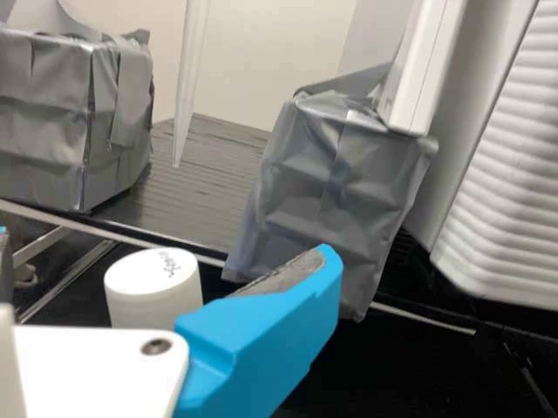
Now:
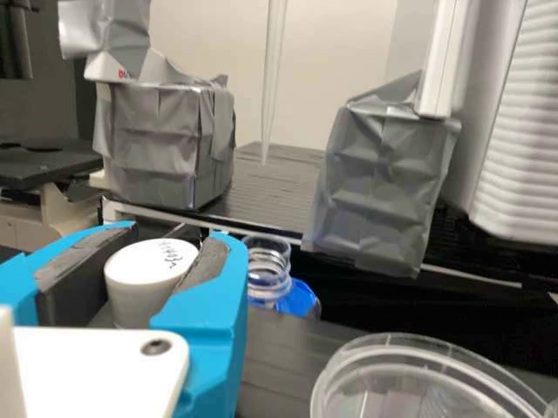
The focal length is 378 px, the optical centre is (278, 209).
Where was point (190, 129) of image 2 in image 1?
[77, 103]
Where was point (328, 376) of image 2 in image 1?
out of view
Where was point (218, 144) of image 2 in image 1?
[124, 125]
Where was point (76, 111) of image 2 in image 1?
out of view
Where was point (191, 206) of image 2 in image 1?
[77, 208]
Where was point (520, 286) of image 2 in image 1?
[474, 333]
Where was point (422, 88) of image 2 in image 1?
[395, 91]
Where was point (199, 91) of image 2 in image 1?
[91, 50]
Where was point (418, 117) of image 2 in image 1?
[386, 129]
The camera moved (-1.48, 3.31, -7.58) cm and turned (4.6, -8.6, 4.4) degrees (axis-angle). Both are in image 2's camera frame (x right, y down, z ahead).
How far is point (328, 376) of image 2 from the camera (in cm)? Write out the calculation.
Match in image 1: out of view, so can't triangulate
Estimated depth ≈ 16.8 cm
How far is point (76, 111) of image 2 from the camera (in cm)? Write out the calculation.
Match in image 1: out of view, so can't triangulate
Estimated depth ≈ 113.7 cm
